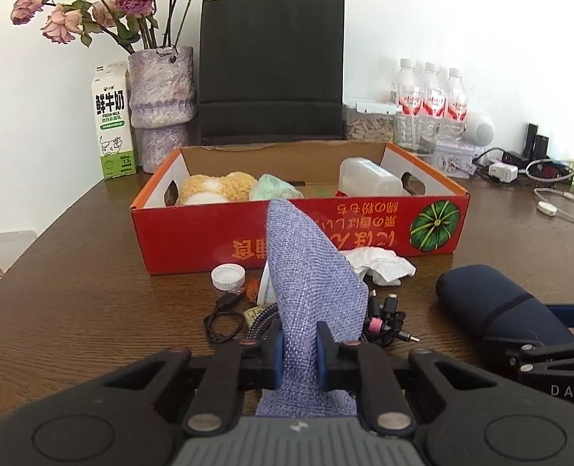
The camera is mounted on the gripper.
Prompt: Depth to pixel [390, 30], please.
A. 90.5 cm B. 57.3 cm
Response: B.

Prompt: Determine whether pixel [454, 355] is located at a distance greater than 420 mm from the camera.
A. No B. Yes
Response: A.

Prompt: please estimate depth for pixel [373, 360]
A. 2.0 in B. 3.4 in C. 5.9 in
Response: B.

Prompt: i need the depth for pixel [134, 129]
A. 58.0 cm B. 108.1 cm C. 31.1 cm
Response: A.

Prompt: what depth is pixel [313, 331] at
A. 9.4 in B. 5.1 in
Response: B.

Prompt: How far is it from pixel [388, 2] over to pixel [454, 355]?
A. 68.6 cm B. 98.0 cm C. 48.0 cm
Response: A.

